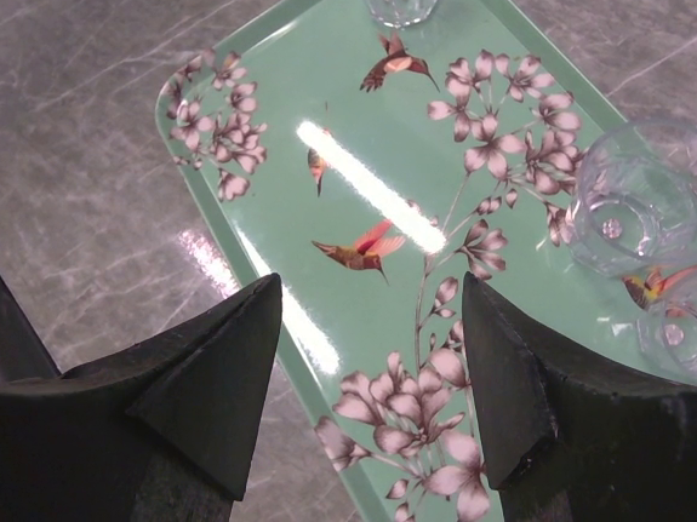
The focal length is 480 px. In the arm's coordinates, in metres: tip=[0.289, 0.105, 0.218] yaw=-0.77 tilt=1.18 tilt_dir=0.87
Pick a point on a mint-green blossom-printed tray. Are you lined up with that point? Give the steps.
Mint-green blossom-printed tray: at (383, 189)
Spot straight below the gripper: (432, 336)
Gap right in the picture ≈ -0.035 m
Gap up in the picture ≈ 0.114 m
Picture right, in the arm's axes = (cos(yaw), sin(yaw)) = (cos(-0.77), sin(-0.77)) = (0.718, -0.696)
Picture up, in the arm's axes = (-sin(yaw), cos(yaw)) = (0.696, 0.718)
Move = gap right × picture right + gap up × picture up = -0.035 × (0.718, -0.696) + 0.114 × (0.696, 0.718) = (0.054, 0.106) m
New position = tip + move = (0.289, 0.105) + (0.054, 0.106) = (0.343, 0.211) m
Distance to move = √(0.054² + 0.106²) = 0.119 m
Lined up (within 0.02 m)? 0.119 ≥ 0.02, so no
